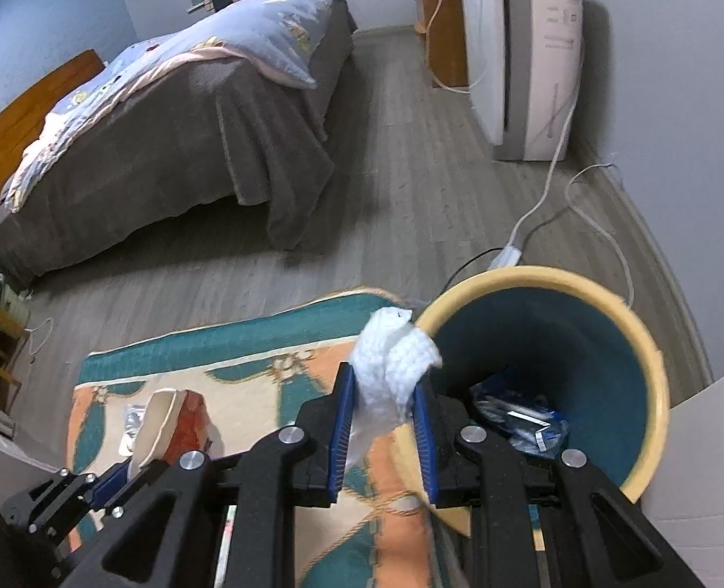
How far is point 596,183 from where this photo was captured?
0.67m

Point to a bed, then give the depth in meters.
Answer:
[175,124], 0.559 meters

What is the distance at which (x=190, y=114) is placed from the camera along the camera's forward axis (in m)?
0.54

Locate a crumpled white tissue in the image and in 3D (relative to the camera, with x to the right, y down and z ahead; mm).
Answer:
(392, 368), at (11, 26, 111)

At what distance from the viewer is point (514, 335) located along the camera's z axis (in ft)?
1.14

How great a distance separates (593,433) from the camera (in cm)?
28.8

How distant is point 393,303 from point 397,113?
1.01 m

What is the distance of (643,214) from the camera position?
50.9 centimetres

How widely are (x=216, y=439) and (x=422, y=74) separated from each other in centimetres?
171.8

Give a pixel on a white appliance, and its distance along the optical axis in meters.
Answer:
[525,55], 0.548 meters

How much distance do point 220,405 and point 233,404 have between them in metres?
0.02

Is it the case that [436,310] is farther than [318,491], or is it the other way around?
[436,310]

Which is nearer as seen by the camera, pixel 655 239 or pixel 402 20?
pixel 655 239

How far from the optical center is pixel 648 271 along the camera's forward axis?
496 millimetres

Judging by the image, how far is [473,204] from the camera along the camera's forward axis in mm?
736

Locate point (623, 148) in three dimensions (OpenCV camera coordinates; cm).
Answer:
(60.9, -34.8, 52.7)

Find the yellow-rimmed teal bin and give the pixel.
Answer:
(647, 352)

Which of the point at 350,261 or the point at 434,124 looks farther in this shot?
the point at 434,124

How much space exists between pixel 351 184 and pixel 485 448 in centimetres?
87.0

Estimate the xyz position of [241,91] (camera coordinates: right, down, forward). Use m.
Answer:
(-0.238, -0.386, 0.508)

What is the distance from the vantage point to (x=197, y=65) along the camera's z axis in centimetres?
47.9
